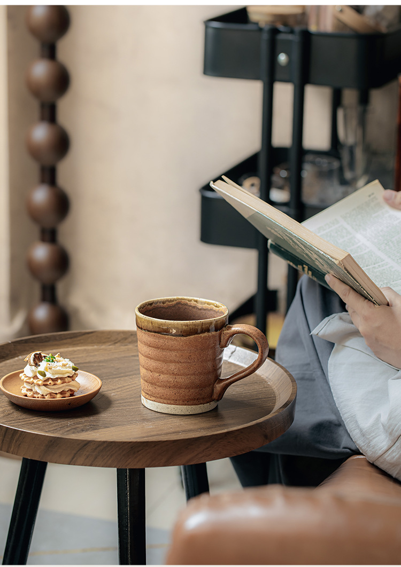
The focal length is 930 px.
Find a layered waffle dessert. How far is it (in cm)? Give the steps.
Location: (48, 376)
Endpoints: (20, 373), (78, 383)
Span in pixels = sqrt((78 - 20)**2 + (383 - 373)**2) = 59 px
Real span ~ 5.6 cm
Depth = focal length * real span / span in pixels = 930 * 5.6 / 59 = 88.3 cm
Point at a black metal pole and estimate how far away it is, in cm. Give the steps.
Location: (264, 166)
Endpoints: (262, 329), (269, 25)
Span in pixels = sqrt((269 - 262)**2 + (329 - 25)**2) = 304 px
Real span ~ 44.9 cm
Depth = focal length * real span / span in pixels = 930 * 44.9 / 304 = 137.4 cm
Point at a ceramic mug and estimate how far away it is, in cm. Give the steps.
Location: (187, 353)
Endpoints: (168, 412), (204, 299)
Span in pixels = sqrt((204 - 168)**2 + (412 - 299)**2) = 119 px
Real span ~ 11.3 cm
Depth = focal length * real span / span in pixels = 930 * 11.3 / 119 = 88.3 cm
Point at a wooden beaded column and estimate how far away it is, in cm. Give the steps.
Location: (48, 157)
Endpoints: (48, 6), (48, 332)
Span in pixels = 332 - 6 = 326 px
Real span ~ 65.3 cm
Depth = focal length * real span / span in pixels = 930 * 65.3 / 326 = 186.3 cm
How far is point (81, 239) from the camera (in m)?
1.968
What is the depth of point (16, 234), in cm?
190.8
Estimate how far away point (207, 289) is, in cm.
186.0
